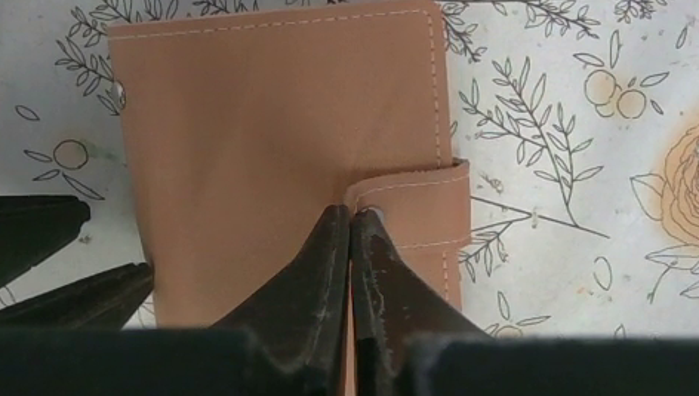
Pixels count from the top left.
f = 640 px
The spot at pixel <12, 86> sits 158 millimetres from the camera.
The range from the camera to the spot at pixel <628, 117> is 174 millimetres.
The distance of the spot at pixel <628, 117> from the spot at pixel <556, 107> is about 21 millimetres.
The straight-line distance between the spot at pixel <526, 215> and the spot at pixel <144, 356> is 158 millimetres.
